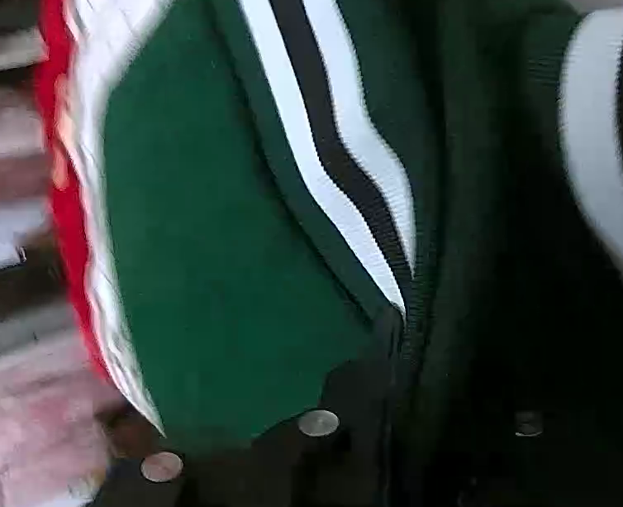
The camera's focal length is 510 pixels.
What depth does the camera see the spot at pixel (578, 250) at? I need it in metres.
About 0.101 m

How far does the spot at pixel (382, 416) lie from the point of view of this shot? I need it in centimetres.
About 8.4 cm

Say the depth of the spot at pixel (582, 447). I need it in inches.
About 2.7 in

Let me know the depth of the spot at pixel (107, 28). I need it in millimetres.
About 465 mm

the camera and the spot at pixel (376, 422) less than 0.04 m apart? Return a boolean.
False

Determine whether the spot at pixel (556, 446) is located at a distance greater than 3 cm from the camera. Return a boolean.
True

